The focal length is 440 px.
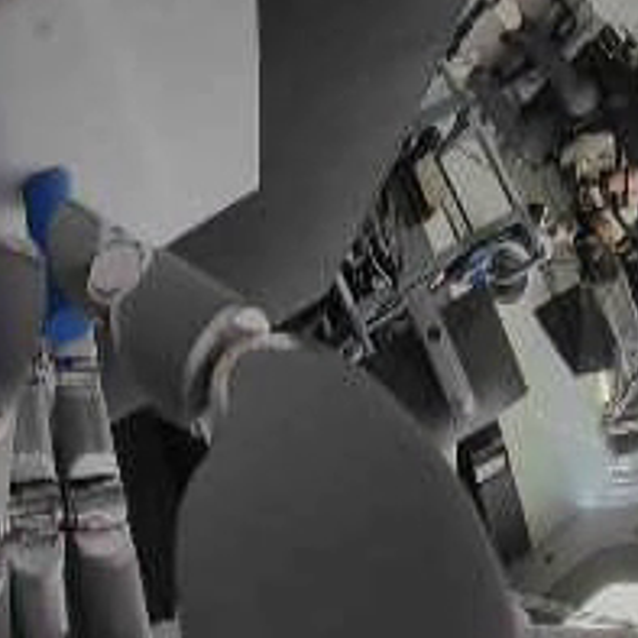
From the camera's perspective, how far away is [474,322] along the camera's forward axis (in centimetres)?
132.6

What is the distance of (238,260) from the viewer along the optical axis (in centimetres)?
32.6

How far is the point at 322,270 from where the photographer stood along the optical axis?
507 mm

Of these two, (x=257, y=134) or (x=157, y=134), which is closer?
(x=157, y=134)

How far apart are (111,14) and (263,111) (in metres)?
0.095

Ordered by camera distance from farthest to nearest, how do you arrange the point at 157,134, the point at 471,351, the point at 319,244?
the point at 471,351 > the point at 319,244 > the point at 157,134

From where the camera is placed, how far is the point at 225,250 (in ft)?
0.968

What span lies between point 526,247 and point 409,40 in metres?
1.306

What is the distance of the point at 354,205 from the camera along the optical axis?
14.81 inches

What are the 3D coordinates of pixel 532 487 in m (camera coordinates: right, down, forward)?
(1.800, 0.981, 3.404)

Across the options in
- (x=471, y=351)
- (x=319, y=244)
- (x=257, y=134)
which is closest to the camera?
(x=257, y=134)

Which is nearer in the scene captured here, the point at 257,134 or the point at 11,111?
the point at 11,111

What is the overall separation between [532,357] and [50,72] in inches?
137.06

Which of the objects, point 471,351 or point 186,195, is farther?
point 471,351

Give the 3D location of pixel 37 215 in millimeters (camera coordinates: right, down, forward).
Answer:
(-79, -28, 108)

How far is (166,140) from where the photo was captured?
0.509 ft

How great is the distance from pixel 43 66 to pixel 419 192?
1.317 m

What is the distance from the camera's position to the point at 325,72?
0.191 metres

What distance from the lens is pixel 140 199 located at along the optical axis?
0.574ft

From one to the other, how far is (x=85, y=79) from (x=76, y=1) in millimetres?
23

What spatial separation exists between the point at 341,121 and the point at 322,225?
135mm

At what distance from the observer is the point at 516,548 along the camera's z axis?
3.473 metres

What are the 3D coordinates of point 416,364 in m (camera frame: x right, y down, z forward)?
(0.290, 0.100, 1.325)
